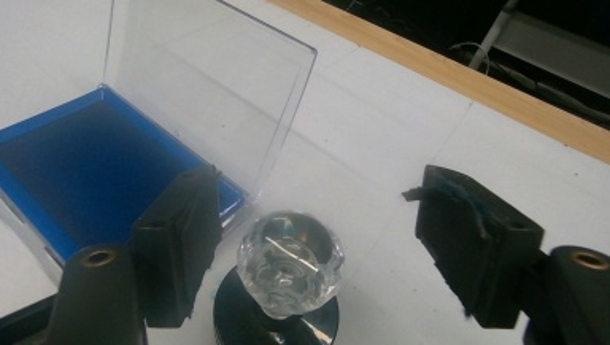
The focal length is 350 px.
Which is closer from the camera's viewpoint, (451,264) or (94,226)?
(451,264)

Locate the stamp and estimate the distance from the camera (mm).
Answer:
[286, 294], 103 mm

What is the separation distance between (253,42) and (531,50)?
1586mm

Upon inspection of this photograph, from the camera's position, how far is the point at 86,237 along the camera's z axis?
0.155m

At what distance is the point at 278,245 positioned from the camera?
0.347 ft

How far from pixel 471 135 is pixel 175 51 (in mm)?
228

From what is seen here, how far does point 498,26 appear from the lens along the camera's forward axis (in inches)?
55.17

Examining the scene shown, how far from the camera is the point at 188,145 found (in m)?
0.222

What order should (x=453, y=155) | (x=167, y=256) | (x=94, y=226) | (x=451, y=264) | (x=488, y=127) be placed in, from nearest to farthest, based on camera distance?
(x=167, y=256)
(x=451, y=264)
(x=94, y=226)
(x=453, y=155)
(x=488, y=127)

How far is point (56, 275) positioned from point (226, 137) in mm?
117

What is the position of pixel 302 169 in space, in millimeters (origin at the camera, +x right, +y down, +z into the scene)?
(-2, -2, 228)

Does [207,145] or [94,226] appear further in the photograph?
[207,145]

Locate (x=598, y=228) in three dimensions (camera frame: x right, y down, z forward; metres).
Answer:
(0.196, 0.037, 0.236)

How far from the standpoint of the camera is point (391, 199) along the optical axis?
0.731ft

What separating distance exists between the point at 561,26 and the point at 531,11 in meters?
0.115

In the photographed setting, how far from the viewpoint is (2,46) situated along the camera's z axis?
0.261 meters

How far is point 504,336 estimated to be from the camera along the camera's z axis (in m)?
0.175

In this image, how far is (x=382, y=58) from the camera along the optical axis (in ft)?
1.119
